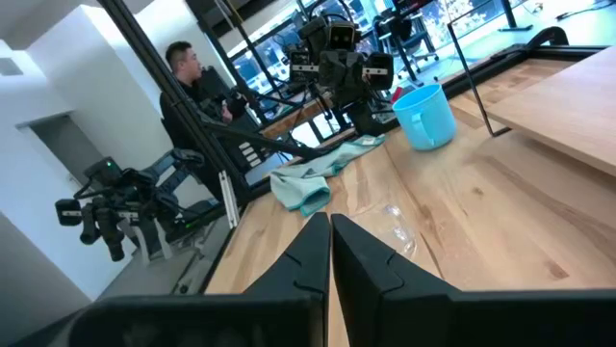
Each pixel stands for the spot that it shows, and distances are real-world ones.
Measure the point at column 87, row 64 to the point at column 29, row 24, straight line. The distance is about 71.6 cm.
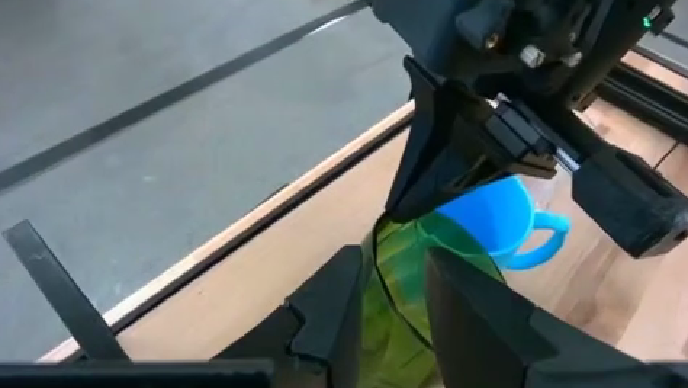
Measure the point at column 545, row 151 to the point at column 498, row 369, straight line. The distance is about 14.9 cm.
